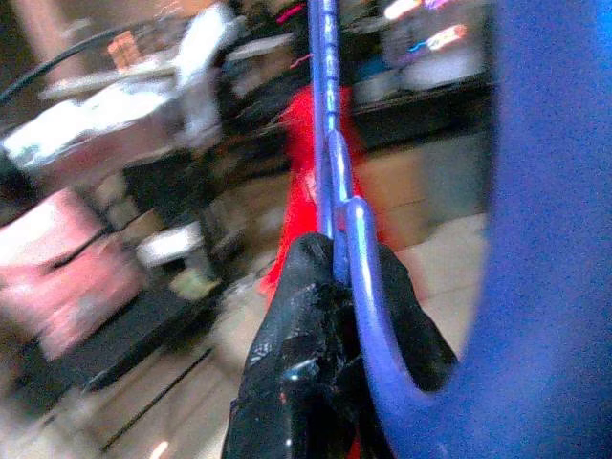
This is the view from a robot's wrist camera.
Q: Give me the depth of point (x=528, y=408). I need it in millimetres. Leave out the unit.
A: 45
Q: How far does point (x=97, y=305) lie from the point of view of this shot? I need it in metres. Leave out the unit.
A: 1.023
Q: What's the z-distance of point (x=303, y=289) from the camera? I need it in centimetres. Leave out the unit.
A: 6.8
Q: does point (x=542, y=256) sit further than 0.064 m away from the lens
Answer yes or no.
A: no
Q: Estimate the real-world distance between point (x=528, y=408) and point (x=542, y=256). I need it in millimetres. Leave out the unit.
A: 18
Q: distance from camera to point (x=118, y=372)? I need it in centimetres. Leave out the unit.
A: 90.1
